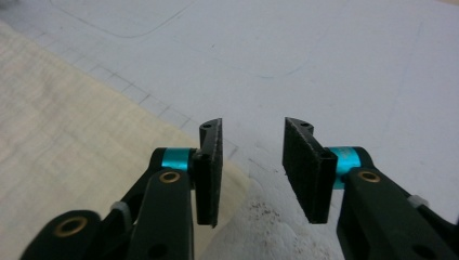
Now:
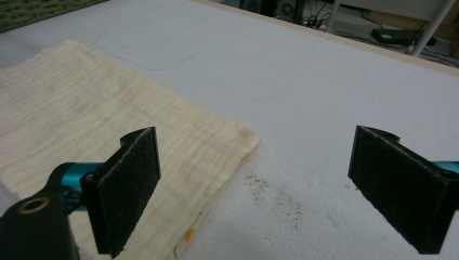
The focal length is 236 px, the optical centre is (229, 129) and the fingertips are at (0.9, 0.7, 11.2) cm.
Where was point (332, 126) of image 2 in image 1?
[373, 118]
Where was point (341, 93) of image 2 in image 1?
[384, 65]
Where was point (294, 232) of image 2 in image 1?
out of view
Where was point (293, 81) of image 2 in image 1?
[317, 48]
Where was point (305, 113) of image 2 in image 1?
[334, 98]
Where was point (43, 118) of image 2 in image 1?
out of view
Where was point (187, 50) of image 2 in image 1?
[173, 5]
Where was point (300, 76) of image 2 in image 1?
[326, 39]
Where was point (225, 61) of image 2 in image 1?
[224, 19]
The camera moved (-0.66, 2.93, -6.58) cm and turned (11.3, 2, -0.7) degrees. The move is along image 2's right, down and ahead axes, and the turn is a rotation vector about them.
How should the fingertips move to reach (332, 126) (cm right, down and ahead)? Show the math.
Same point in image 1: (373, 118)
Lens distortion: small
Without the rotation = (373, 118) rotated by (-11.3, -2, 0.7) degrees = (363, 166)
Parallax in y = 166 - 126 = 40 px
Pixels from centre = 166 - 129 = 37 px
Depth = (focal length * move down - pixels from centre * move ahead) / parallax = (236 * 2.93 - 37 * (-6.58)) / 40 = (691.48 - (-243.46)) / 40 = 934.94 / 40 = 23.4 cm
Right of the camera = (x - centre x) * depth / focal length = (332 - 229) * 23.4 / 236 = 10.2 cm
Down from the camera = (y - centre y) * depth / focal length = (126 - 129) * 23.4 / 236 = -0.3 cm
Offset = (right, down, depth) - fingertips = (10.2, -0.3, 23.4) - (0.9, 0.7, 11.2) = (9.3, -1.0, 12.2) cm
Would closing now pinch that exact spot? no
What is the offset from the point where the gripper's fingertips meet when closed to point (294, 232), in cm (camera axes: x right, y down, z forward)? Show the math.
Same point in image 1: out of view, so can't triangulate
Depth by eye: about 15.6 cm
Right of the camera = (x - centre x) * depth / focal length = (294 - 229) * 15.6 / 236 = 4.3 cm
Down from the camera = (y - centre y) * depth / focal length = (232 - 129) * 15.6 / 236 = 6.8 cm
Offset = (right, down, depth) - fingertips = (4.3, 6.8, 15.6) - (0.9, 0.7, 11.2) = (3.4, 6.1, 4.4) cm
Would closing now pinch that exact spot? no
